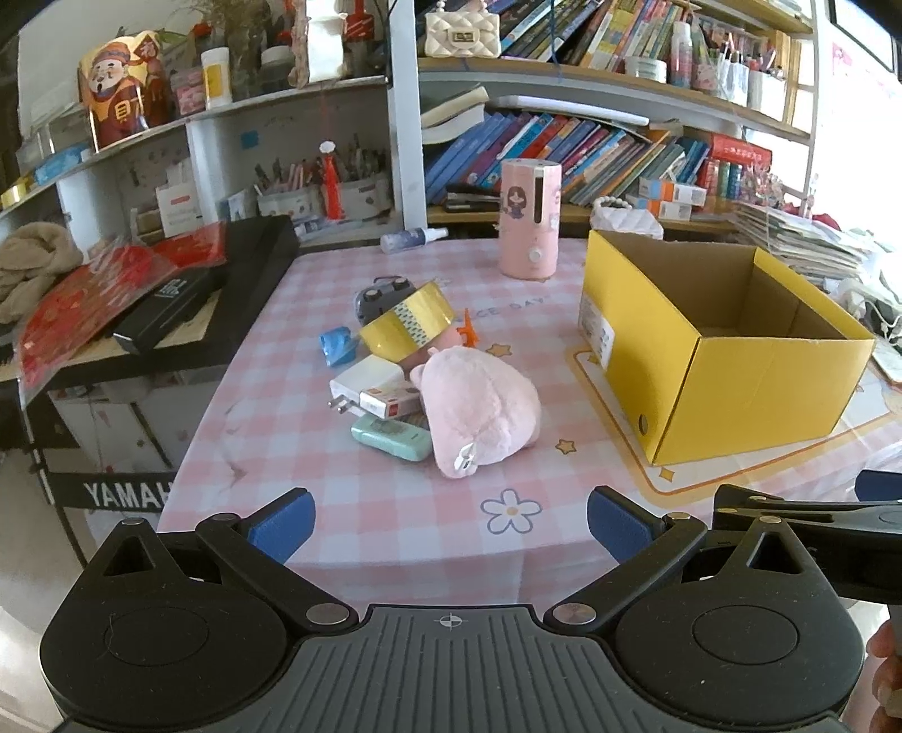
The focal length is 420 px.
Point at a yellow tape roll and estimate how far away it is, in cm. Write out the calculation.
Position in the image: (424, 314)
Opposite edges: (371, 352), (446, 300)
Span in pixels = √((446 − 371)² + (352 − 300)²) = 91 px
Actual span ≈ 8.3 cm
Distance from the camera = focal length × actual span ÷ span in pixels = 420 × 8.3 ÷ 91 = 38.3 cm
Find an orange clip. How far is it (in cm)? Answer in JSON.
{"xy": [468, 327], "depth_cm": 39.4}
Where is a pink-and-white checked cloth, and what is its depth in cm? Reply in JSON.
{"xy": [402, 533], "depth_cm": 26.4}
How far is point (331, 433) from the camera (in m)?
0.339
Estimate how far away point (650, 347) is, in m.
0.293
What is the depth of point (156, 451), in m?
1.002
